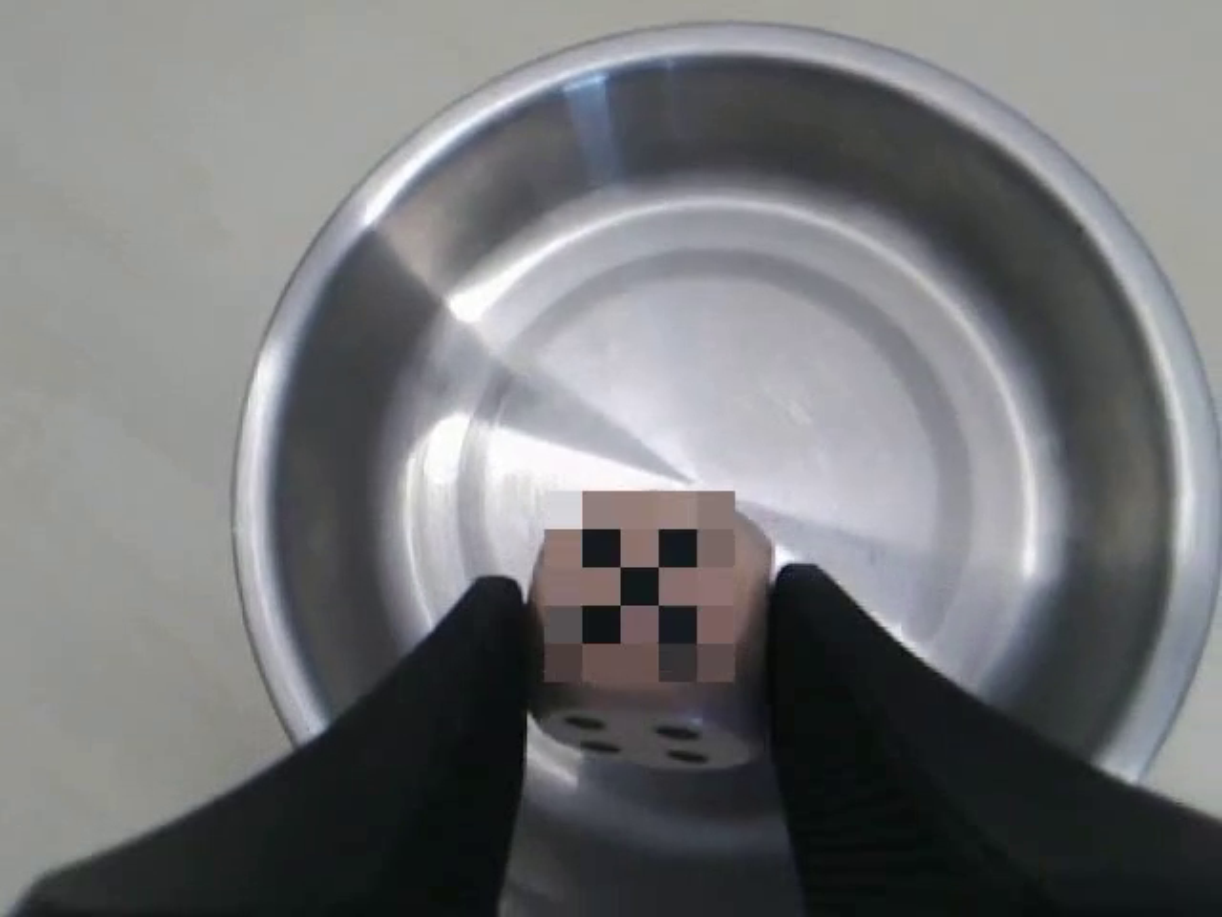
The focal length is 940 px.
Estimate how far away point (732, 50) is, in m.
0.196
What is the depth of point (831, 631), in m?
0.096
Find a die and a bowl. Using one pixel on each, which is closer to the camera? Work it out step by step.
Die: at (652, 577), depth ~ 11.2 cm
Bowl: at (774, 266), depth ~ 22.3 cm
Depths: 11.2 < 22.3
Closer to the camera: die
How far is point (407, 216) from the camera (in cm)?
19.8
